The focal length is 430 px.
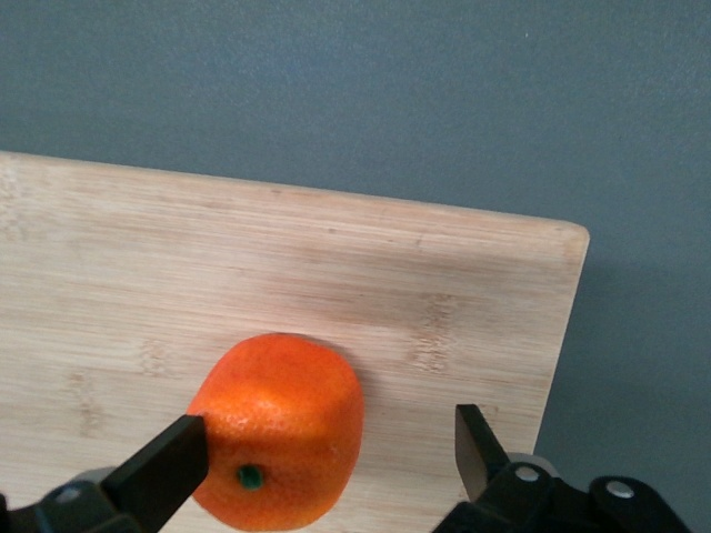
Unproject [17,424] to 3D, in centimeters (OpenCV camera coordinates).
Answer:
(-16.6, 7.5, 20.7)

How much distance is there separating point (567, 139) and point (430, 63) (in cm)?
6.4

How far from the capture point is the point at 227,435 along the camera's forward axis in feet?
0.478

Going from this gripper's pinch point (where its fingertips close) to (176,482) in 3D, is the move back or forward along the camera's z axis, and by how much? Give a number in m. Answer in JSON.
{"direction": "back", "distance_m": 0.038}

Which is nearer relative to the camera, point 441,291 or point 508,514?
point 508,514

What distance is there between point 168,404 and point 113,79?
14.4 cm

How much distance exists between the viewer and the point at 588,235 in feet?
0.568

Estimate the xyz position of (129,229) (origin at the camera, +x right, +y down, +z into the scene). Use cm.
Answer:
(-9.6, -1.8, 17.9)

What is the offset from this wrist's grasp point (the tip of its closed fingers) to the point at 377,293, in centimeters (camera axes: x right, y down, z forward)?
(1.8, -5.3, 1.8)

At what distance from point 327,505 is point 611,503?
10.0 cm

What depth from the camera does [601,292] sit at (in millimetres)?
193

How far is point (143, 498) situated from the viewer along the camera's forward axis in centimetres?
9.2

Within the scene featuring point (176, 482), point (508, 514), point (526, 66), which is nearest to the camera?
point (508, 514)

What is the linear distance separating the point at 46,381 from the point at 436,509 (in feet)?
0.647

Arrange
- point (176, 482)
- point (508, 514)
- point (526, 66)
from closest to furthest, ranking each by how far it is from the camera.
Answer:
point (508, 514) → point (176, 482) → point (526, 66)

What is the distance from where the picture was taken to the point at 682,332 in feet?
0.646

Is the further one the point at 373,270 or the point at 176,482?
the point at 373,270

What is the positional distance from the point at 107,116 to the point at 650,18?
22.0 cm

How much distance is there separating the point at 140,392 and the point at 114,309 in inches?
1.65

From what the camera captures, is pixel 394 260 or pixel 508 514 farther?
pixel 394 260

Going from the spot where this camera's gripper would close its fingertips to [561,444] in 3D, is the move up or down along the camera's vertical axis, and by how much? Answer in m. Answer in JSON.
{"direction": "down", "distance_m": 0.025}

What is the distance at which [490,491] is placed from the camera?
0.097 meters

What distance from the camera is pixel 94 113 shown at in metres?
0.178

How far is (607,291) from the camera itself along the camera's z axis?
7.59 inches

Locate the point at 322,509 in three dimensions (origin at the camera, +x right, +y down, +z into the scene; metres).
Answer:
(-0.013, 0.087, 0.157)

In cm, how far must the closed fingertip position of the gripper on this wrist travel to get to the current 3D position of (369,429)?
4.1

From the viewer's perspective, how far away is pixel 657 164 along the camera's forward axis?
17.8 cm
